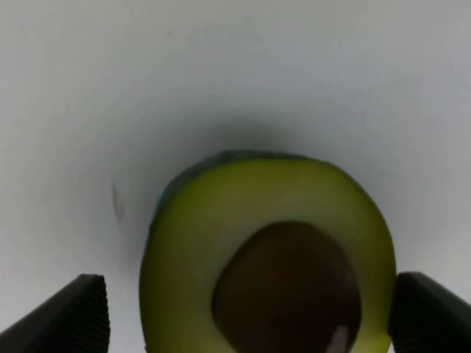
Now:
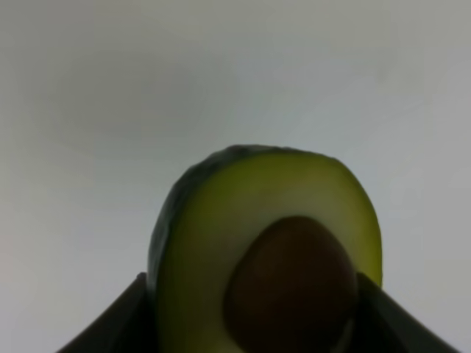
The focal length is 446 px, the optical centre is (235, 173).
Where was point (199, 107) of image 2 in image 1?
out of view
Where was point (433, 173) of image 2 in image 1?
out of view
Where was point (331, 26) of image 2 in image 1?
out of view
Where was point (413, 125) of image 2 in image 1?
out of view
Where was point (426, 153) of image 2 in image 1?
out of view
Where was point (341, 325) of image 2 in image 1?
on the gripper
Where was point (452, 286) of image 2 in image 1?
out of view
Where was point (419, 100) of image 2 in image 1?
out of view
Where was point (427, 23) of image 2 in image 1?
out of view
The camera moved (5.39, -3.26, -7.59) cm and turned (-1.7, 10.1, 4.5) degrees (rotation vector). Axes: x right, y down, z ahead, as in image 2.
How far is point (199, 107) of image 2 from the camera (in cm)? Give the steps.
Match in image 1: out of view, so can't triangulate
Estimated depth ≈ 21.2 cm
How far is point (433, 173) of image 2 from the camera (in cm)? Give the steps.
Match in image 1: out of view, so can't triangulate
Estimated depth ≈ 26.2 cm
